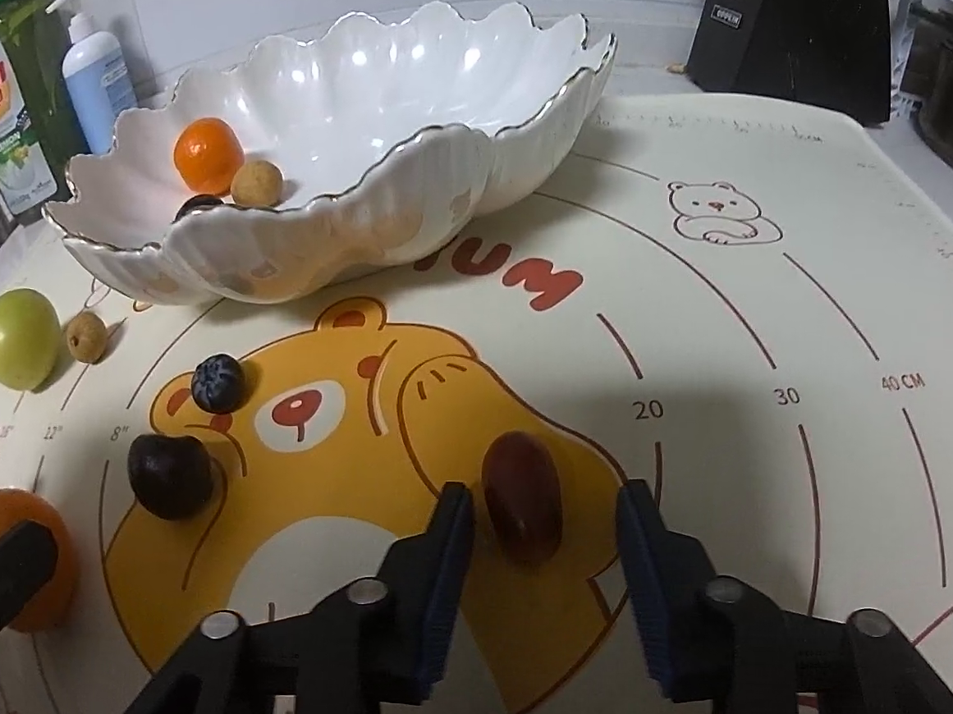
Input: A curtain drawn across the picture starting from the right side would cover which first, the dark red oval date or the knife block seen at (x=803, y=29)?
Output: the knife block
Input: If the left and right halves of the photo were swapped, would the knife block seen at (x=803, y=29) end up in the left half?
Output: yes
Input: Suppose the lens is sharp at the distance of the dark red oval date. Is the knife block seen at (x=803, y=29) blurry from being in front of the focus or behind the focus?
Output: behind the focus
